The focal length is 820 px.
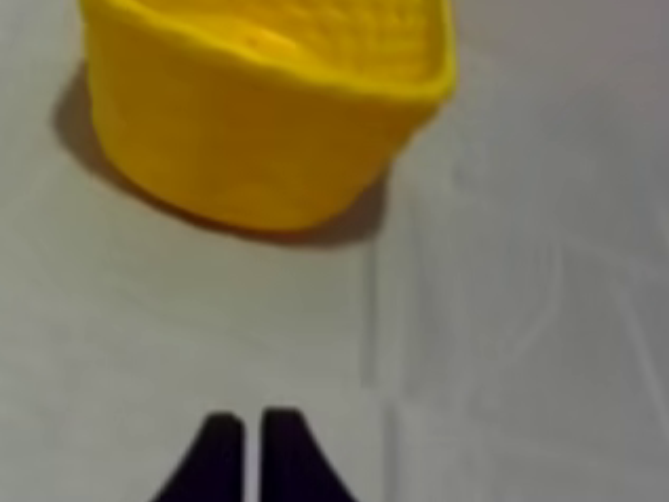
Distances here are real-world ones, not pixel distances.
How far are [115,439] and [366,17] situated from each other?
0.315 meters

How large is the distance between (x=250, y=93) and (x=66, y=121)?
13.2cm

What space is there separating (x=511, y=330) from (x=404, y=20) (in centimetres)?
19.3

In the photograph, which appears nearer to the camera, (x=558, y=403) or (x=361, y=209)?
(x=558, y=403)

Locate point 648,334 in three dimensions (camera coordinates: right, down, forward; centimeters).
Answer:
(19.8, 5.1, 48.7)

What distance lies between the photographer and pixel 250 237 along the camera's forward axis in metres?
0.405

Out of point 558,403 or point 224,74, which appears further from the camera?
point 558,403

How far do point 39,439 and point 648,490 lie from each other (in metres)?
0.302

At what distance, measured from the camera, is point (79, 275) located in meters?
0.346

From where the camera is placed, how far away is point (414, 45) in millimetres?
451

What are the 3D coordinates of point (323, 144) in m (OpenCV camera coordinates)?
(-0.004, -0.046, 0.355)

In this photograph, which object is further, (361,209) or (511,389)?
(361,209)

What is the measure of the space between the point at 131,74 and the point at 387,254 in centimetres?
17.0

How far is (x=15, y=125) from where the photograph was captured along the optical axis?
0.394 m

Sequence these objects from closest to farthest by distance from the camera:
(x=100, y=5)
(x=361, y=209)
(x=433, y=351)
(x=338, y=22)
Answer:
(x=100, y=5), (x=433, y=351), (x=361, y=209), (x=338, y=22)

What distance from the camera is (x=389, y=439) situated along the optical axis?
353mm

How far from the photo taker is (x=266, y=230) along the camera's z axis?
41.2 cm

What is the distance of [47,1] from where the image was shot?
1.572 ft

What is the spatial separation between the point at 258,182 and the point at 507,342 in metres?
0.159

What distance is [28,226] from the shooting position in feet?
1.158

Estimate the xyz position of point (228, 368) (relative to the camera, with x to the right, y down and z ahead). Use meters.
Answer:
(-0.045, 0.050, 0.346)

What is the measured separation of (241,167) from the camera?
1.200ft

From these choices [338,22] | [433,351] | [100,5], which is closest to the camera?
[100,5]
